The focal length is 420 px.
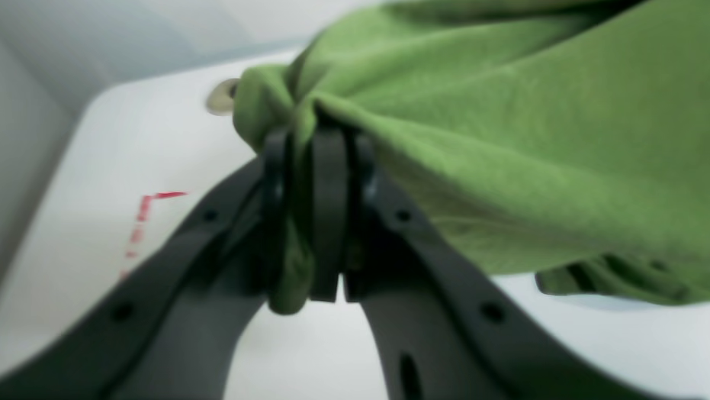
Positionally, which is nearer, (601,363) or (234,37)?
(601,363)

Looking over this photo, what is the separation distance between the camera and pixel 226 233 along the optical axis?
0.08 metres

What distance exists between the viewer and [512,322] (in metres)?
0.07

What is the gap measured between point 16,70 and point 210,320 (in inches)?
27.68

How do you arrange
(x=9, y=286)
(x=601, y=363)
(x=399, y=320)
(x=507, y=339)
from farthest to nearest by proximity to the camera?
(x=9, y=286), (x=601, y=363), (x=399, y=320), (x=507, y=339)

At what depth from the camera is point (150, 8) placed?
0.53m

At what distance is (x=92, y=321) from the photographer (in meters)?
0.06

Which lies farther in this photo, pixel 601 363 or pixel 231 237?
pixel 601 363

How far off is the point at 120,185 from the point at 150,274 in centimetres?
48.1

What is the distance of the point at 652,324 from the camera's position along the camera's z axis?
298 millimetres

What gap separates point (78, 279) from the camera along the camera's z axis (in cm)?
40.4

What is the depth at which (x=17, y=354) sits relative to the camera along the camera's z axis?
1.195 ft

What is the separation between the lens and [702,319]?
11.59 inches

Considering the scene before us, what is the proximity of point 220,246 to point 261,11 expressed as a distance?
0.55m

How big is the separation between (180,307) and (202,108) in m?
0.52

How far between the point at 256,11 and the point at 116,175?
11.39 inches

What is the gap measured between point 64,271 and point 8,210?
8.80 inches

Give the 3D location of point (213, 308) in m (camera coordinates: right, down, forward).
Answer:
(-0.027, 0.020, 0.077)

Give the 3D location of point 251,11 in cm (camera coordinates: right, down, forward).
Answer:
(-14.4, -26.2, 54.9)

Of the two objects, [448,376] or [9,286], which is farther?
[9,286]

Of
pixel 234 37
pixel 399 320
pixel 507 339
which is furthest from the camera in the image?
pixel 234 37

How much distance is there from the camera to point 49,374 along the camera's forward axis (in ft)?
0.16

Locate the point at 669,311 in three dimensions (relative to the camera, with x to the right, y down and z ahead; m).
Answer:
(0.208, 0.073, 0.301)
